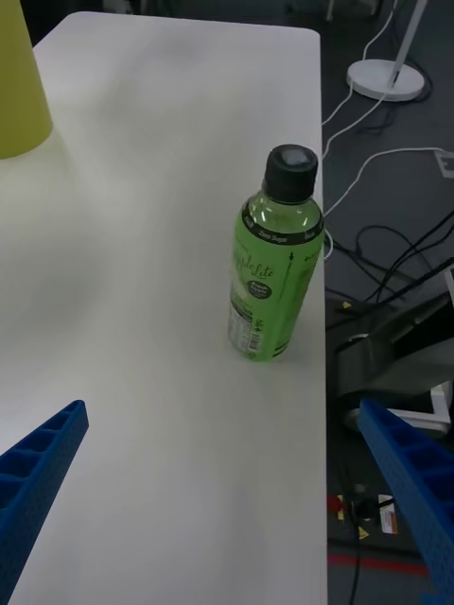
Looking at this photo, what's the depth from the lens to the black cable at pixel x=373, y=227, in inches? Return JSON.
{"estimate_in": 61.1}
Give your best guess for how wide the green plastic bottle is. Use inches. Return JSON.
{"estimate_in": 2.4}
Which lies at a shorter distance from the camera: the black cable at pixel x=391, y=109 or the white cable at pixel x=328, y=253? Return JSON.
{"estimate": "white cable"}
